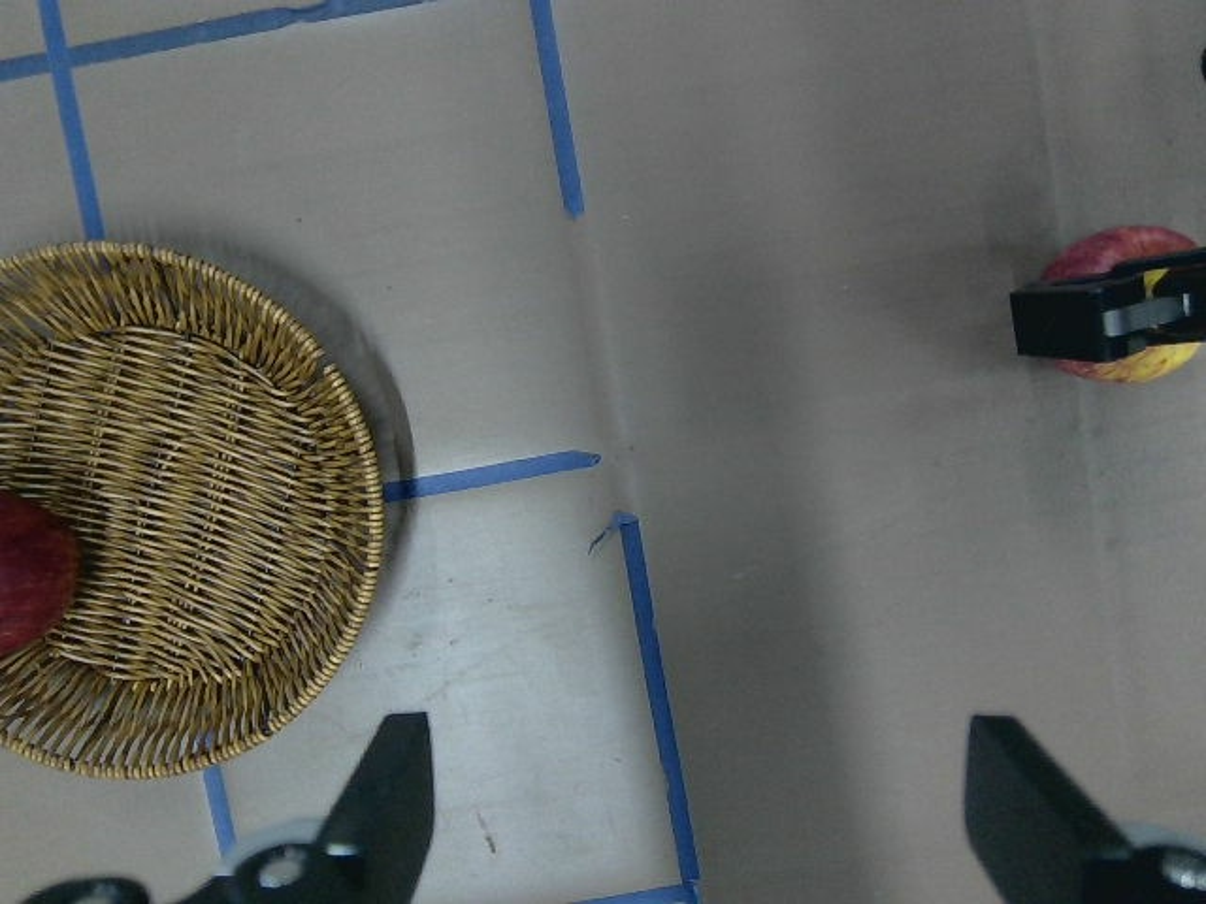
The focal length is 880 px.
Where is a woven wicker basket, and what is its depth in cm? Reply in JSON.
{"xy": [178, 419], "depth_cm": 43.5}
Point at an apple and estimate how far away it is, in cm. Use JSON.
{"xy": [40, 550], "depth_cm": 40.1}
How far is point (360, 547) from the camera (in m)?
0.416
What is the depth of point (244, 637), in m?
0.445
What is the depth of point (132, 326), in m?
0.428
